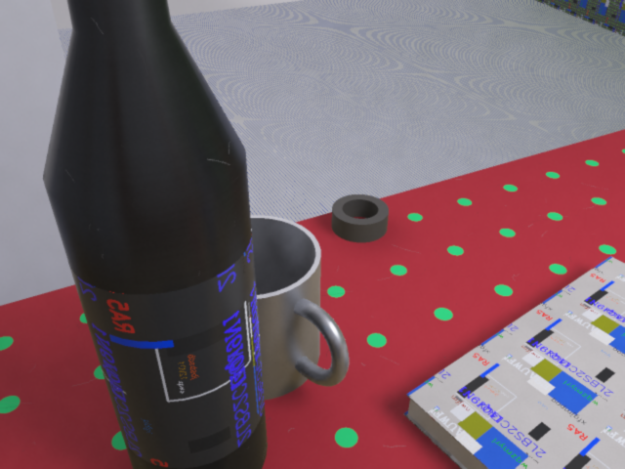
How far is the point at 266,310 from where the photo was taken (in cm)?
31.2

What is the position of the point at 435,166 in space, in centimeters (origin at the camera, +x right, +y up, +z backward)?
(52.0, 28.8, -240.6)

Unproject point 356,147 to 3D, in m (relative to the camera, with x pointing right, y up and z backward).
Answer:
(0.200, 0.394, -2.557)

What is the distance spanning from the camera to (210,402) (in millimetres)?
252

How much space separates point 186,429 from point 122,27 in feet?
0.564

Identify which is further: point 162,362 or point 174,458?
point 174,458

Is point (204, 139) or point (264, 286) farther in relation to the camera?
point (264, 286)

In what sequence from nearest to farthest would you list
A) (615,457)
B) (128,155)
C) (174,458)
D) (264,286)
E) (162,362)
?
(128,155)
(162,362)
(174,458)
(615,457)
(264,286)

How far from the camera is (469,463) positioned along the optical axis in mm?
312

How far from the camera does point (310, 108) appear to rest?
114.75 inches

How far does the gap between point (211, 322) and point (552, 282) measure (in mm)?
319

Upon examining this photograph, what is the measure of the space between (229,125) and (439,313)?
259 millimetres

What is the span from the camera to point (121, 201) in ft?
0.616

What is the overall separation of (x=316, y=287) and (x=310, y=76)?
3.118 m

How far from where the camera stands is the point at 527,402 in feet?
1.084

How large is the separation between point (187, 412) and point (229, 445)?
0.038 m

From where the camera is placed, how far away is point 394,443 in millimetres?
330

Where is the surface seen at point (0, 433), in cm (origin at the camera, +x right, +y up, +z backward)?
(-18.4, -11.7, -33.5)

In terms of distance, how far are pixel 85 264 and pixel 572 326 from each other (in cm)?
31.5

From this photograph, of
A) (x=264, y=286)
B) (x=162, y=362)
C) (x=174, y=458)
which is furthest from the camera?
(x=264, y=286)

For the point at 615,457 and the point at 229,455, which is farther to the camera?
the point at 615,457

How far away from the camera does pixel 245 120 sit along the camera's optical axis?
2793 millimetres

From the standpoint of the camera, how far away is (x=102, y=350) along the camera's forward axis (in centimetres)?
23.9
